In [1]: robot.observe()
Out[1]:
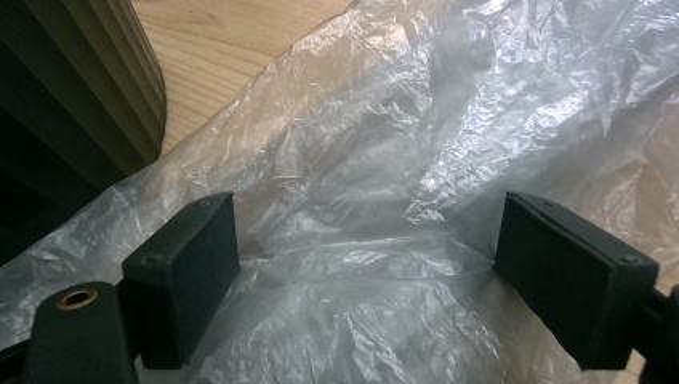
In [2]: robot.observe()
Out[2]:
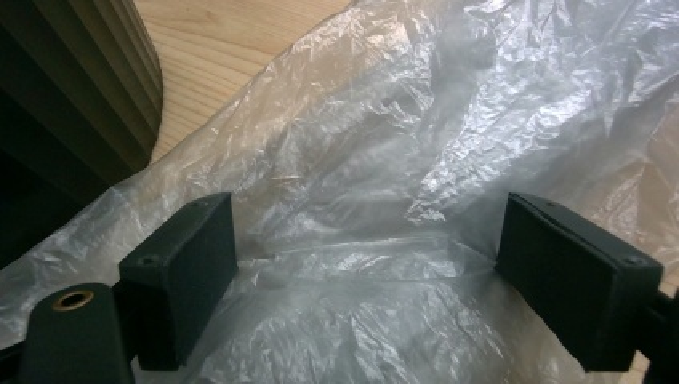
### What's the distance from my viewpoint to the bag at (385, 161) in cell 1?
It's 10.3 cm away.

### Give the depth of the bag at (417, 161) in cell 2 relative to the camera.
It's about 9.8 cm away.

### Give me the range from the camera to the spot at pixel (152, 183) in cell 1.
The spot at pixel (152, 183) in cell 1 sits about 10.5 cm away.

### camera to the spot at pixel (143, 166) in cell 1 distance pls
Close to 11.1 cm.

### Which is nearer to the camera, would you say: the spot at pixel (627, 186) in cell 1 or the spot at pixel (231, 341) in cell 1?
The spot at pixel (231, 341) in cell 1 is nearer the lens.

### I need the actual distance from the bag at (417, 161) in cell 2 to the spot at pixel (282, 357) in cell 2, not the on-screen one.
About 6.3 cm apart.

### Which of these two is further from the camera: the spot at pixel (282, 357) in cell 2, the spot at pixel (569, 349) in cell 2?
The spot at pixel (282, 357) in cell 2.

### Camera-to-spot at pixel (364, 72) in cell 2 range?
Depth: 10.0 cm.

